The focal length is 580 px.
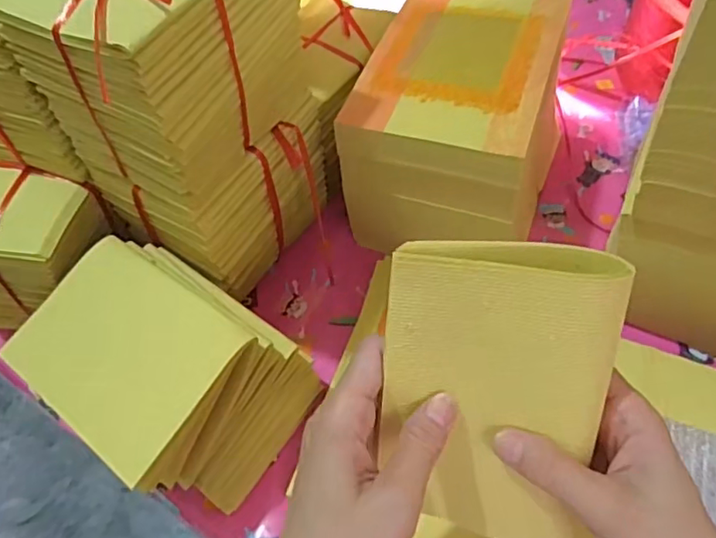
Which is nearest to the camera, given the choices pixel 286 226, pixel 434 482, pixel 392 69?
pixel 434 482

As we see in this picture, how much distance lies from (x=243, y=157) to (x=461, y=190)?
0.600ft

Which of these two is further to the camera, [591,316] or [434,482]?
[434,482]

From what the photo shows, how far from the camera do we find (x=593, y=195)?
23.85 inches

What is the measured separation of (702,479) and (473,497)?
0.194 m

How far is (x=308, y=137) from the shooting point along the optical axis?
0.524 m

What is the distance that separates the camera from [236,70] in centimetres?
38.8

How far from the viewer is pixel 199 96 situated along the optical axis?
366 millimetres

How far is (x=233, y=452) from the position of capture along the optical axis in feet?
1.458

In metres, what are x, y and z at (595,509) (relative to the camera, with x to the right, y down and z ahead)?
(0.108, 0.108, 0.269)

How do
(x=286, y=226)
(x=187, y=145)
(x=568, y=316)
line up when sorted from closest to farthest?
(x=568, y=316)
(x=187, y=145)
(x=286, y=226)

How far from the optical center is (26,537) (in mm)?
1178

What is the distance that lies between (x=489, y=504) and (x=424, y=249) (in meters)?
0.151

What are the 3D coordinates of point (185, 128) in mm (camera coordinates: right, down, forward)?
(-111, -91, 365)

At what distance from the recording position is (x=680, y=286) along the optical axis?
18.42 inches

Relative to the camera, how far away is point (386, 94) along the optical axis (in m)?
0.485

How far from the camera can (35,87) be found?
0.386 metres

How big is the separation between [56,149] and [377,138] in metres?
0.254

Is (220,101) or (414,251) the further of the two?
(220,101)

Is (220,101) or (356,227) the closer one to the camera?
(220,101)

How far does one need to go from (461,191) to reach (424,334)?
9.29 inches

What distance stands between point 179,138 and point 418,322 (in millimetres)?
202

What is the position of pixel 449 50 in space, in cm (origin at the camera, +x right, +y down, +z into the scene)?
(8.4, -20.1, 51.4)
